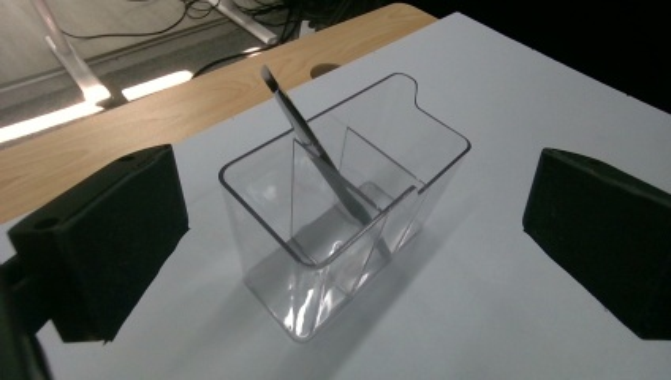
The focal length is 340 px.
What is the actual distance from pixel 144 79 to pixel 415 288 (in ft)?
4.872

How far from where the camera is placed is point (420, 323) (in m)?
0.214

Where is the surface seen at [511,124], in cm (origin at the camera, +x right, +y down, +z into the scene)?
(18.3, -6.8, 35.5)

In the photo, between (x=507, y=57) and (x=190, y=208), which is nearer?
(x=190, y=208)

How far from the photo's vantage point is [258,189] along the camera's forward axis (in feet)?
0.558

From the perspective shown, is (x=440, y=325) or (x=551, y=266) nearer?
(x=440, y=325)

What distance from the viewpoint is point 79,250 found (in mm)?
56

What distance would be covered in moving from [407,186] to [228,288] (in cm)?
12.7

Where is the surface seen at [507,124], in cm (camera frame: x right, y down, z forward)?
(17.7, -6.8, 35.4)

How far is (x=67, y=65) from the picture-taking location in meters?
1.295

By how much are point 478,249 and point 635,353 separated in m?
0.110

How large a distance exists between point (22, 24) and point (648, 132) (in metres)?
2.130

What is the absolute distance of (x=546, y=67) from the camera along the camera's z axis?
0.435m

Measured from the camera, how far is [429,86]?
1.248 ft

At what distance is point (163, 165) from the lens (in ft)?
0.261

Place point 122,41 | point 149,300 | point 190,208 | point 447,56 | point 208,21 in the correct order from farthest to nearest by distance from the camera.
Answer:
point 208,21 > point 122,41 > point 447,56 > point 190,208 > point 149,300

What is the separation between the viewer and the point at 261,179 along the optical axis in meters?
0.167
